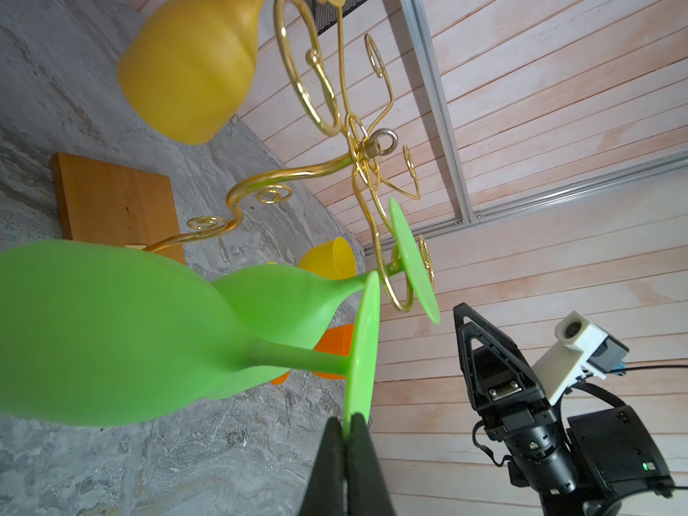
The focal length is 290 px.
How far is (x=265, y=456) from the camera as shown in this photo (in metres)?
0.463

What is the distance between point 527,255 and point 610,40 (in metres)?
0.478

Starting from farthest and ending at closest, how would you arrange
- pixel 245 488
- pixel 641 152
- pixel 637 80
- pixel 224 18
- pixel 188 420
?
pixel 641 152 > pixel 637 80 > pixel 245 488 > pixel 188 420 > pixel 224 18

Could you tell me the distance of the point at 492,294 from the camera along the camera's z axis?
2.781 ft

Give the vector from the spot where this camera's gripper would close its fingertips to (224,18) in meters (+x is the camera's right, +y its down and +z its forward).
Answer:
(-0.080, -0.202, 0.103)

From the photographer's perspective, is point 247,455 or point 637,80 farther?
point 637,80

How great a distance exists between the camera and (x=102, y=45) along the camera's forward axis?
391 mm

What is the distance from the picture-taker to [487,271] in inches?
34.42

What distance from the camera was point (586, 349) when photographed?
0.268 meters

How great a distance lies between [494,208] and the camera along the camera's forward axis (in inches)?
35.42

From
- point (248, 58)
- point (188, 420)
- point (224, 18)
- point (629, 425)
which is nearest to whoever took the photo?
point (224, 18)

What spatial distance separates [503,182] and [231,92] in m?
0.808

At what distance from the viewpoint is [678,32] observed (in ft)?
1.721

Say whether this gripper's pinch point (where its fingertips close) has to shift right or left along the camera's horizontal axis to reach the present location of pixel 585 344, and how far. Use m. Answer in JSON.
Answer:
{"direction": "right", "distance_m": 0.226}

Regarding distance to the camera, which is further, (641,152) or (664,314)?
(641,152)

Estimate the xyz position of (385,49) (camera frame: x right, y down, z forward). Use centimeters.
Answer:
(7.8, -36.0, 54.0)

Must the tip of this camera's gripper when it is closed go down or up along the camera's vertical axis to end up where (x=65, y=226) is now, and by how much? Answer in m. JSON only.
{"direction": "up", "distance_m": 0.083}

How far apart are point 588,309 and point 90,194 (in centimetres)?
100.9

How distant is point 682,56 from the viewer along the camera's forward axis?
557mm

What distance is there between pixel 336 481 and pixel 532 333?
2.890 ft

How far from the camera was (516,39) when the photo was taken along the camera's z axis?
0.533 metres

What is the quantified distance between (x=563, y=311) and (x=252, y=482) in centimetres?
80.7

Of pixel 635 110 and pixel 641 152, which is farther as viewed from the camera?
pixel 641 152

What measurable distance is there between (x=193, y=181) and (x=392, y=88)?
42.0 centimetres

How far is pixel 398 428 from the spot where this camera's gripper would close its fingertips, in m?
0.879

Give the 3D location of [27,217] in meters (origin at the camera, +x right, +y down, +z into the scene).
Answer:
(-0.311, -0.037, 0.286)

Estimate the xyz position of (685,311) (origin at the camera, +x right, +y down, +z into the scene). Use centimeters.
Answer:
(77.5, 11.3, 64.7)
